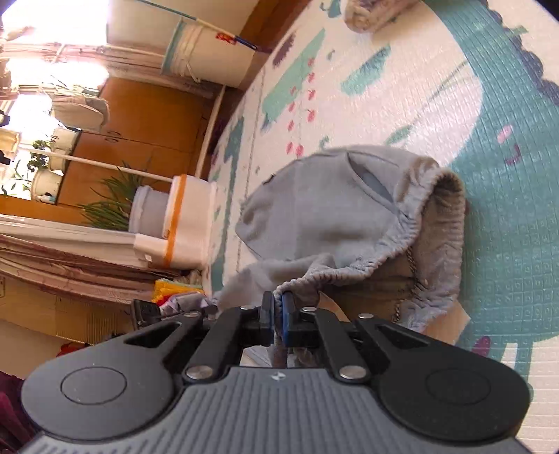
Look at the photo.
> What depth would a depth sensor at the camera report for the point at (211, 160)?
Approximately 1.445 m.
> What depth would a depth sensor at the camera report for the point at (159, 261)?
Approximately 0.960 m.
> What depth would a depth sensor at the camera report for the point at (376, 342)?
Approximately 0.067 m.
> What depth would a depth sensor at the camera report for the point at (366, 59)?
Approximately 0.283 m.
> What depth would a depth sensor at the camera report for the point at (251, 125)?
Approximately 0.774 m.
